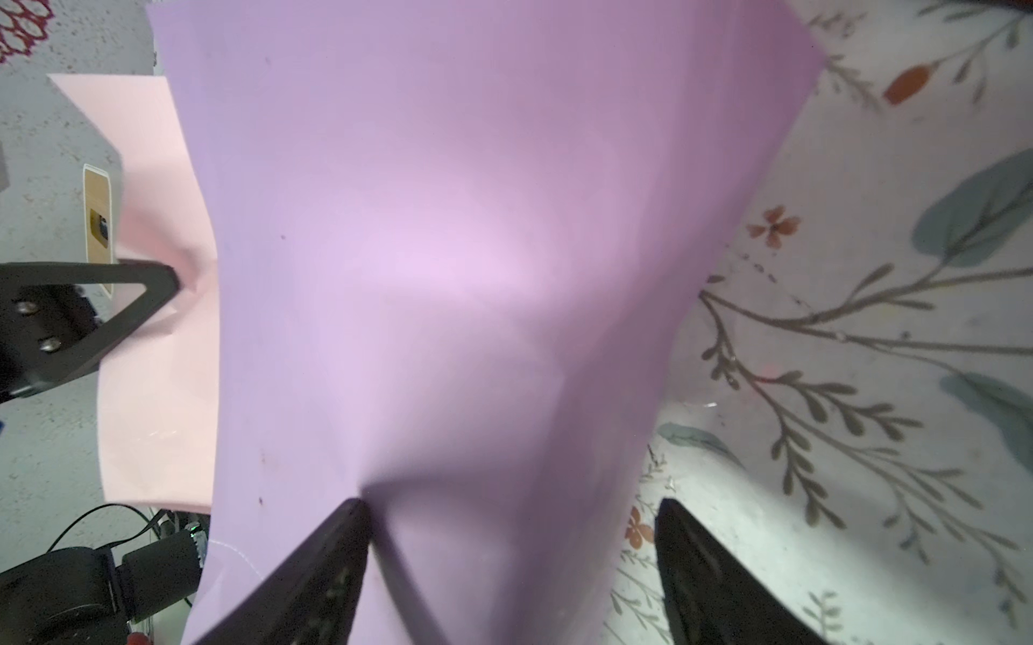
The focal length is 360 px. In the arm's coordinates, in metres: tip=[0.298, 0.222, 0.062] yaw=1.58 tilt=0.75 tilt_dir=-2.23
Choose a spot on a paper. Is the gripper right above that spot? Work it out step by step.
Paper: at (159, 372)
Spot straight below the gripper: (589, 453)
Offset right in the picture ≈ -0.269 m
Offset up in the picture ≈ 0.011 m
Picture right, in the arm's axes = (cos(yaw), sin(yaw)) = (cos(1.58), sin(1.58)) = (-0.009, 1.000)
Picture up, in the arm's axes = (-sin(yaw), cos(yaw)) = (-1.000, -0.009)
Move = offset right × picture right + offset up × picture up = -0.269 × (-0.009, 1.000) + 0.011 × (-1.000, -0.009) = (-0.009, -0.269) m
Target = tip + move = (0.298, 0.222) + (-0.009, -0.269) = (0.289, -0.047) m
Distance to move = √((-0.009)² + (-0.269)²) = 0.269 m
Lined up (within 0.02 m)? 0.269 ≥ 0.02, so no
